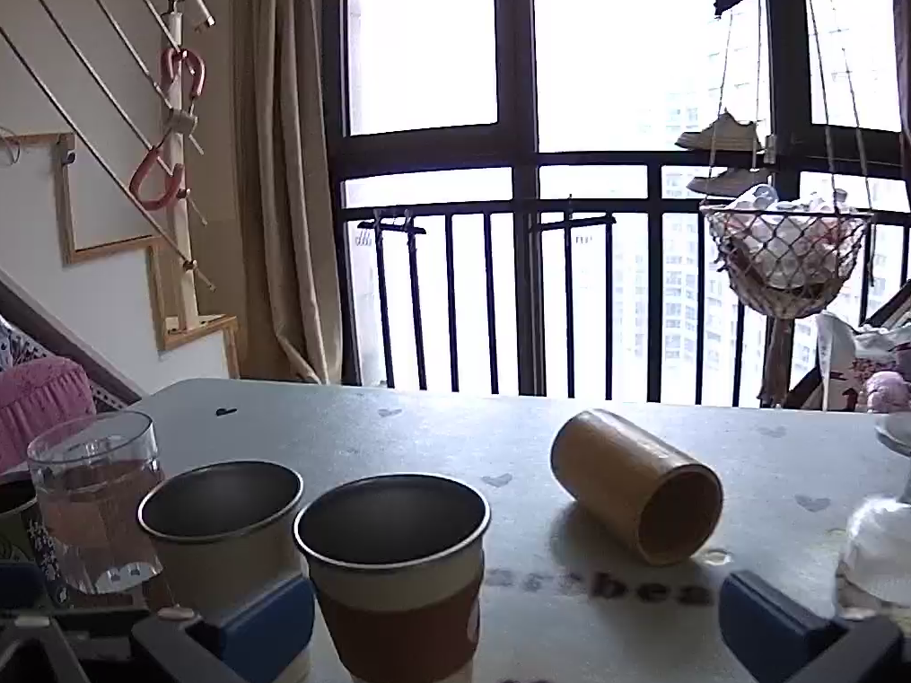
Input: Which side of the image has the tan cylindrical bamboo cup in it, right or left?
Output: right
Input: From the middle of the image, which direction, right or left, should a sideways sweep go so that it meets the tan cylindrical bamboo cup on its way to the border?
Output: right
